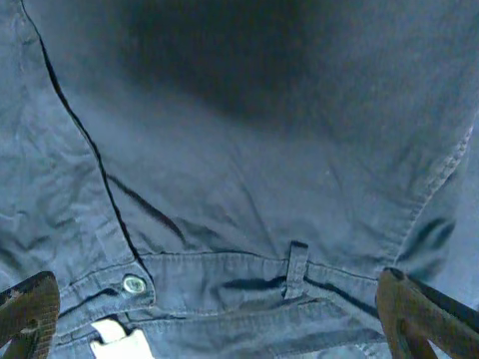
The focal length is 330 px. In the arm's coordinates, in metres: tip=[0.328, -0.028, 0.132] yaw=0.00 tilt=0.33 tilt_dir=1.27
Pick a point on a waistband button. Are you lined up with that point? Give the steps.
Waistband button: at (135, 285)
Where the gripper would land: (196, 208)
Gap right in the image: about -0.043 m
Gap up in the image: about -0.055 m
Image right, in the arm's axes = (cos(yaw), sin(yaw)) = (cos(0.00), sin(0.00)) = (1.000, 0.000)
Image up, in the arm's axes = (-sin(yaw), cos(yaw)) = (0.000, 1.000)
Move = gap right * image right + gap up * image up = -0.043 * (1.000, 0.000) + (-0.055) * (0.000, 1.000) = (-0.043, -0.055) m
New position = tip + move = (0.328, -0.028) + (-0.043, -0.055) = (0.285, -0.083) m
Distance to move = sqrt((-0.043)^2 + (-0.055)^2) = 0.070 m
Lined up (within 0.02 m)? 0.070 >= 0.02, so no
